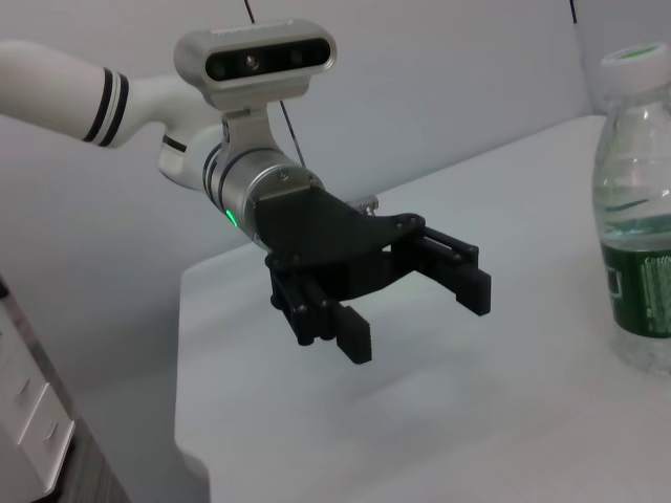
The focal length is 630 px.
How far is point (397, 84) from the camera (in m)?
0.804
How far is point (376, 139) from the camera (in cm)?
82.2
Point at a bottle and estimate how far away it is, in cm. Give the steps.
Pixel: (641, 209)
Edges: (631, 48), (631, 364)
Size in the image = 364 - 48 = 316 px
Actual size: about 17.9 cm
Distance = focal length * actual size / size in the image = 630 * 17.9 / 316 = 35.7 cm
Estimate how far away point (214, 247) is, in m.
0.818
